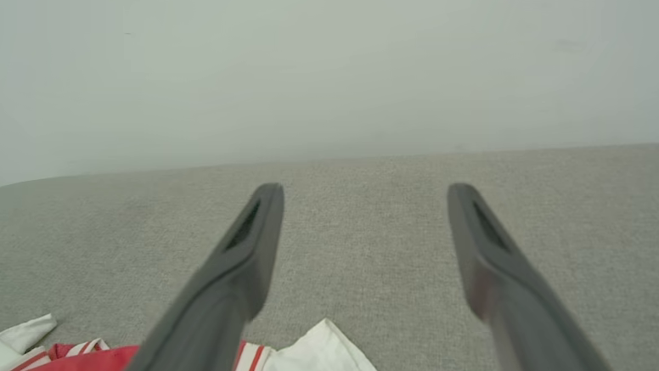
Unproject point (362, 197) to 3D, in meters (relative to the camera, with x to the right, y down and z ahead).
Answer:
(0.033, 0.011, 0.422)

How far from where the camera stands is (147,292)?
1.207 feet

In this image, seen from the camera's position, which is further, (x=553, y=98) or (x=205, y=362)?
(x=553, y=98)

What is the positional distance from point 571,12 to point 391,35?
0.239 m

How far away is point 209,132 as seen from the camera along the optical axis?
2.450ft

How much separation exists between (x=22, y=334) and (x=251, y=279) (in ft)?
1.237

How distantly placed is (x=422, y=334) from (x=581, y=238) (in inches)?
6.13

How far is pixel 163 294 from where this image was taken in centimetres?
36.2

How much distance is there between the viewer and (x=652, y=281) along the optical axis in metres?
0.275

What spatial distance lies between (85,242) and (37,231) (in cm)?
9.5

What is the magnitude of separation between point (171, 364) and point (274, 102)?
2.107 ft

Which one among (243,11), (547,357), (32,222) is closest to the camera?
(547,357)

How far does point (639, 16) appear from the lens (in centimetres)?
49.0

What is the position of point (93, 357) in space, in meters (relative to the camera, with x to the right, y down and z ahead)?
(-0.153, 0.112, 0.280)

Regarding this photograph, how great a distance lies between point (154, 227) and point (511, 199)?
0.363m

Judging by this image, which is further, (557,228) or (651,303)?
(557,228)

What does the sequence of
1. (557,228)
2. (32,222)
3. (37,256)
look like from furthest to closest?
(32,222) > (37,256) > (557,228)

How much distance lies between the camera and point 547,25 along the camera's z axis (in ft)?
1.717

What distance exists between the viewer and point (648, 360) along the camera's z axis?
234 mm

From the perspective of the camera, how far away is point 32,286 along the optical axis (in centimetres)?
40.9

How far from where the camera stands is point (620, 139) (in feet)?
1.917

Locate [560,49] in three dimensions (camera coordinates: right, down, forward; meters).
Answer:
(0.316, -0.186, 0.536)

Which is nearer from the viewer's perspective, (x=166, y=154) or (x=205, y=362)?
(x=205, y=362)
